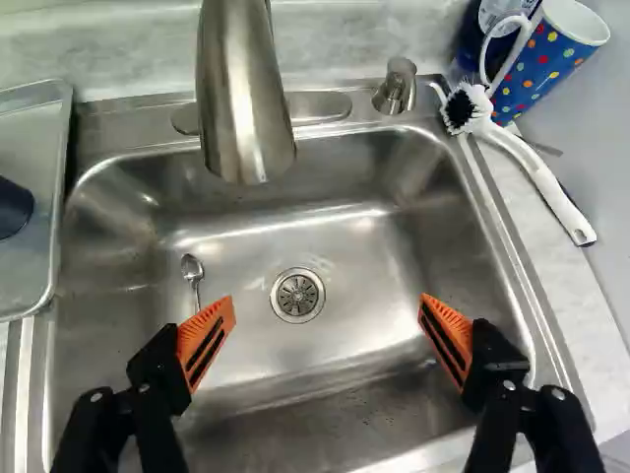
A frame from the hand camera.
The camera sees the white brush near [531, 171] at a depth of three hundred fifty-nine millimetres.
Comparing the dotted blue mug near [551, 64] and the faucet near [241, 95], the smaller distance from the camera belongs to the faucet.
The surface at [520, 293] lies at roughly three hundred ten millimetres from the camera.
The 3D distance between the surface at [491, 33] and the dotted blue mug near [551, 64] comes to eighty-three millimetres.
